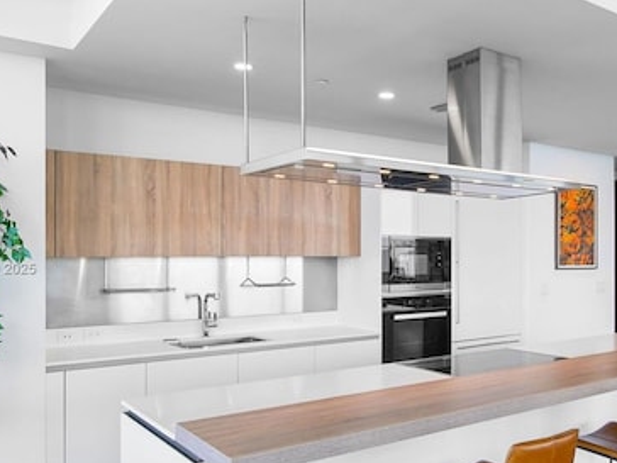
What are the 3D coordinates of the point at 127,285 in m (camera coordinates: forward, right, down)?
(4.37, -1.23, 0.38)

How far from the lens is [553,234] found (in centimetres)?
596

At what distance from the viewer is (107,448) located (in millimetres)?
3604

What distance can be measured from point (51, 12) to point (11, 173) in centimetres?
84

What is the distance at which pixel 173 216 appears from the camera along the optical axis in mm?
4183

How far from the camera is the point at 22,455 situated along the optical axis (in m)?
3.36

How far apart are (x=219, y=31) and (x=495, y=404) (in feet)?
6.90

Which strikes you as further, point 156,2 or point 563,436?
point 156,2

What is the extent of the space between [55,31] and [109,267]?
63.2 inches

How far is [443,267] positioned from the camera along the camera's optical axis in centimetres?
518

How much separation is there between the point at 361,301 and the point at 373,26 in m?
2.68

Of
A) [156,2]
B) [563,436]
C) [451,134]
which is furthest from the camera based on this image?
[451,134]

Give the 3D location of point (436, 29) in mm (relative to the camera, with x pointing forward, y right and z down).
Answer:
(2928, 605, -942)

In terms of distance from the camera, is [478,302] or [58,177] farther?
[478,302]

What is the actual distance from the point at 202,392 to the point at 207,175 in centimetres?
207

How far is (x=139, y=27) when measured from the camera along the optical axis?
9.93 ft

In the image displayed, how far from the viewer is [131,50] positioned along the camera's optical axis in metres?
3.34

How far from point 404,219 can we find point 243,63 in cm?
212

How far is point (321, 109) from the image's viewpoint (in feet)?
15.1

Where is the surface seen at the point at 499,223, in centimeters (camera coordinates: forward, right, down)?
(557, 175, -8)

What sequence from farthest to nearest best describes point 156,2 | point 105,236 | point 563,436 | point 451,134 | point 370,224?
point 370,224
point 105,236
point 451,134
point 156,2
point 563,436

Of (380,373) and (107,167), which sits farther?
(107,167)

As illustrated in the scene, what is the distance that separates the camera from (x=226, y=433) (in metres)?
1.87
